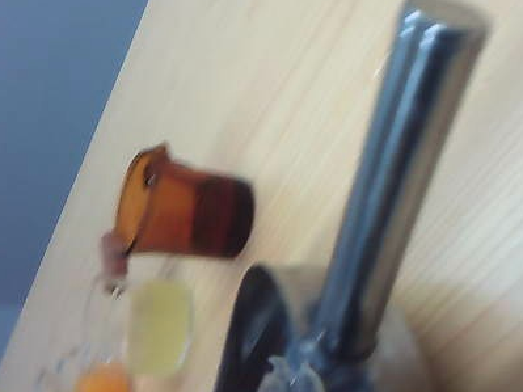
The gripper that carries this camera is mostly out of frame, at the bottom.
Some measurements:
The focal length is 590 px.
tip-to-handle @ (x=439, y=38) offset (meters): 0.025 to the right / 0.041 up / 0.045 forward
